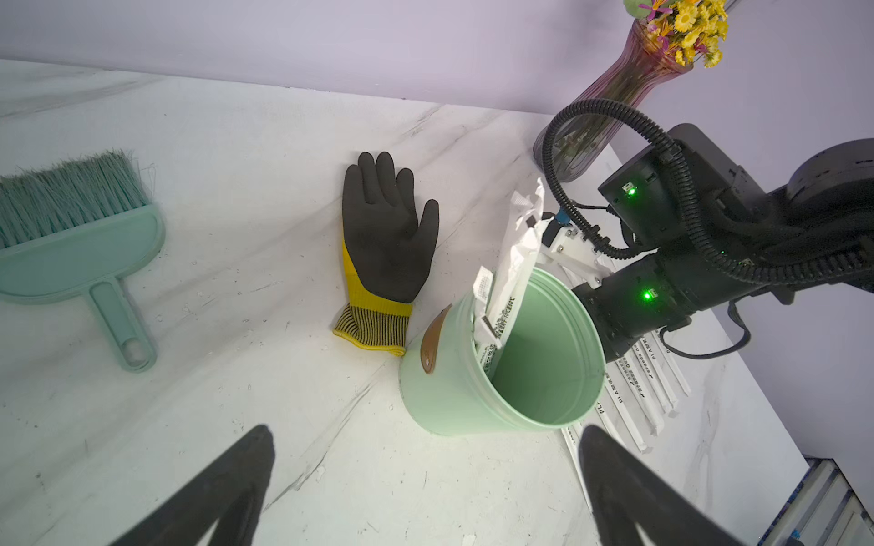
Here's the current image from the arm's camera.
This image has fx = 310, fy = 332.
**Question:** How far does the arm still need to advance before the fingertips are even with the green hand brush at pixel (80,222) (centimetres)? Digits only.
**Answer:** 18.8

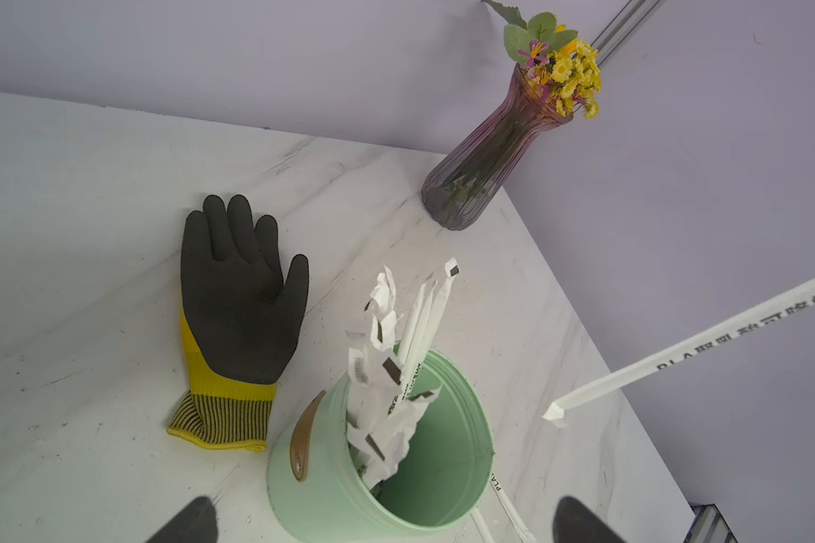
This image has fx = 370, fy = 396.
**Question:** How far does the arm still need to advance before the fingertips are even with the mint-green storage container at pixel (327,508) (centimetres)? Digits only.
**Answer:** 8.4

